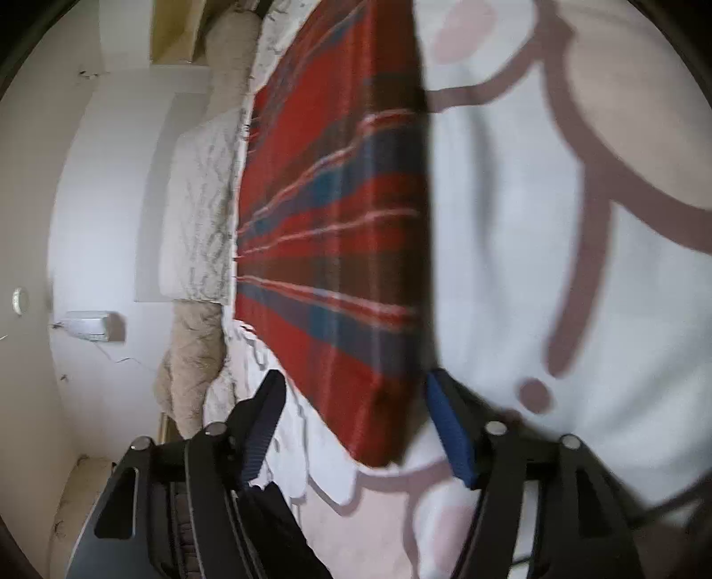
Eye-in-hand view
more distant of the white bedspread located at column 512, row 267 / pixel column 394, row 272: pixel column 394, row 272
larger camera distance pixel column 425, row 150 or pixel column 149, row 295: pixel column 149, row 295
pixel of the beige pillow: column 196, row 365
